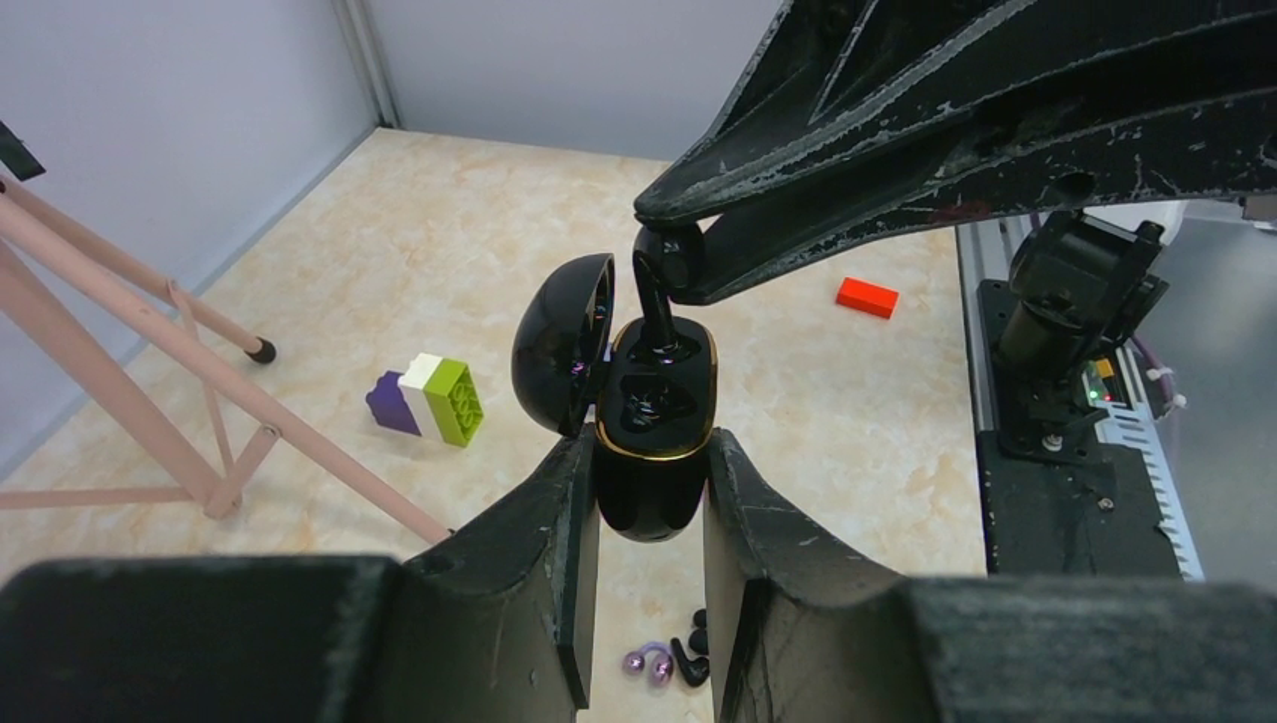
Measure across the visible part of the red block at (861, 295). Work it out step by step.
Real size ≈ 5.1 cm
Opposite edges: (839, 289), (895, 306)
Apparent size = √((895 - 839)² + (306 - 289)²) = 59 px
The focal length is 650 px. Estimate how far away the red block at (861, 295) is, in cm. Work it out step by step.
Distance = focal length · real size / apparent size = 650 · 5.1 / 59 = 56.2 cm
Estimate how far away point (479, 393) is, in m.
0.534
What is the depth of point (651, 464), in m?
0.114
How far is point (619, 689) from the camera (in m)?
0.380
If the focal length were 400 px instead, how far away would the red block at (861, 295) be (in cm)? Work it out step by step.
Distance = focal length · real size / apparent size = 400 · 5.1 / 59 = 34.6 cm
